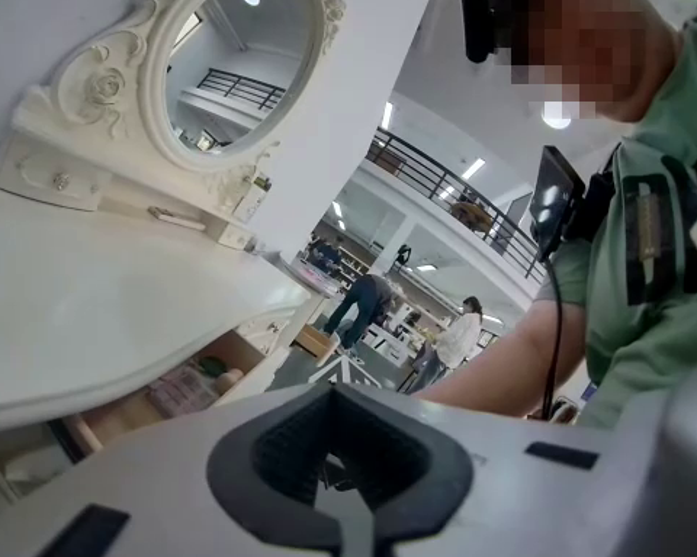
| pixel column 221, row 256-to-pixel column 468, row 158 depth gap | 4.1 m |
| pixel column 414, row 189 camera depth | 3.7 m |
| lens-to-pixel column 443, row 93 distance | 3.8 m |
